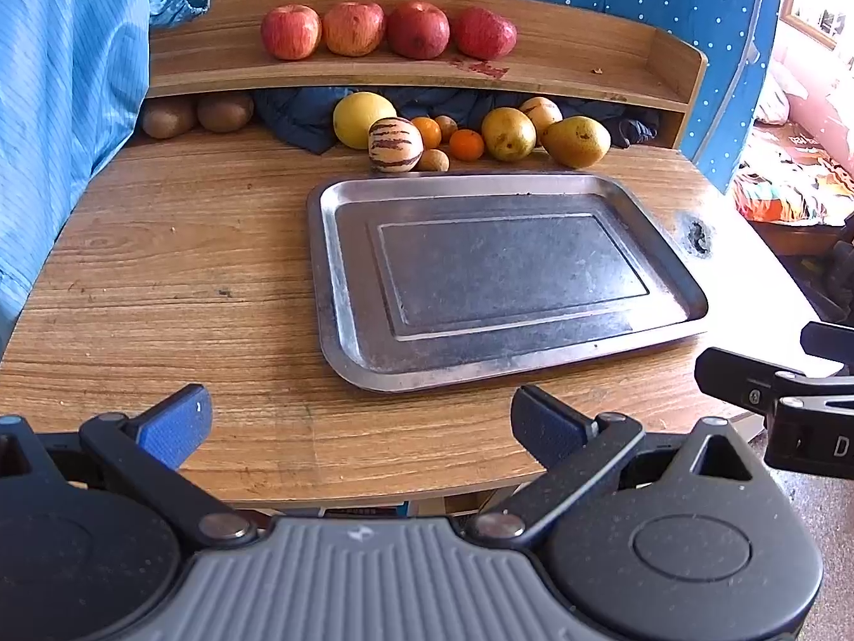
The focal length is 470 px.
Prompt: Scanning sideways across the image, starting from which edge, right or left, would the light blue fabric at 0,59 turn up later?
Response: Right

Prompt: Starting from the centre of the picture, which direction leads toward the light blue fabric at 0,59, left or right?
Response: Left

